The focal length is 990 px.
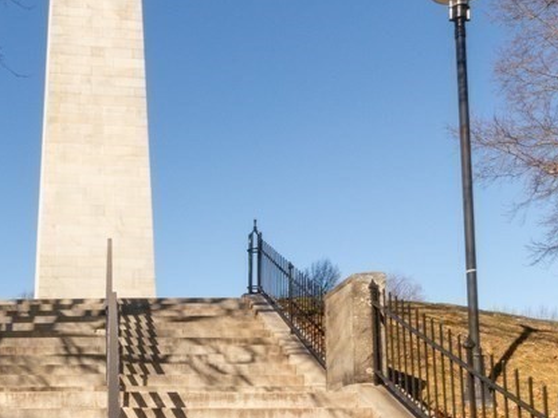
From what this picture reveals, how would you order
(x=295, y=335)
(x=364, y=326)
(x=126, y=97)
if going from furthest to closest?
(x=126, y=97) → (x=295, y=335) → (x=364, y=326)

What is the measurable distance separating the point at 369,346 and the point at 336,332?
557 mm

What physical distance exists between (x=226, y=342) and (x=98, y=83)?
671 centimetres

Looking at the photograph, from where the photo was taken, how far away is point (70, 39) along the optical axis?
618 inches

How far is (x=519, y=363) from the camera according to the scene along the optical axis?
37.2 ft

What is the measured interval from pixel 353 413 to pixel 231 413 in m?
0.90

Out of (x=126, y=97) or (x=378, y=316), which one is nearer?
(x=378, y=316)

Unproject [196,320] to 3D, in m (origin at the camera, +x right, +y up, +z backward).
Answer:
(-0.94, -1.26, -11.24)

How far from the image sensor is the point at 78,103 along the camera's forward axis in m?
15.6

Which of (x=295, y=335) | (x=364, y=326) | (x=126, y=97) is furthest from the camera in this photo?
(x=126, y=97)

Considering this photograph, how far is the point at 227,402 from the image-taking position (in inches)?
307

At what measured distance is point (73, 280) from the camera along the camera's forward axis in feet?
50.4

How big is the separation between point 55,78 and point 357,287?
8.70 meters

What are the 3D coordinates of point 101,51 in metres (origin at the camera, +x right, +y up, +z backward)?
(-2.89, 2.57, -15.83)

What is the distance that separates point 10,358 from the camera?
9.29m

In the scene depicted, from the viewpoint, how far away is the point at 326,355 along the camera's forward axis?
9040mm

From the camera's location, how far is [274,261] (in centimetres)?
1196

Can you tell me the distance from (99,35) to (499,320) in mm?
7492

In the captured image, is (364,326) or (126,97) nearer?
(364,326)

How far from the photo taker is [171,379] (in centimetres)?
886

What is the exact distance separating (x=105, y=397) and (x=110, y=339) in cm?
161

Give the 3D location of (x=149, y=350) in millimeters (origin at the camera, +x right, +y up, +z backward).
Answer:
(-1307, -1420, -9960)

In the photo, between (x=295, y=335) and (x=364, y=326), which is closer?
(x=364, y=326)
